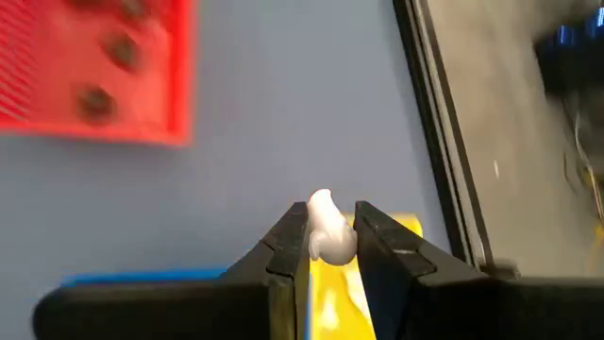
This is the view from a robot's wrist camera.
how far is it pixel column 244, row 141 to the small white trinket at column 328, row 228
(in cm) 19.8 cm.
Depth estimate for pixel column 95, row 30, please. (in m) 0.238 m.
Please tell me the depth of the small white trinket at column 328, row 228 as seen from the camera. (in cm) 9.9 cm.
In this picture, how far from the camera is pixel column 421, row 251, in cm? 6.9 cm.
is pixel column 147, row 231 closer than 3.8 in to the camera Nope.
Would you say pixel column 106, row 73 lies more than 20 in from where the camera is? Nope.
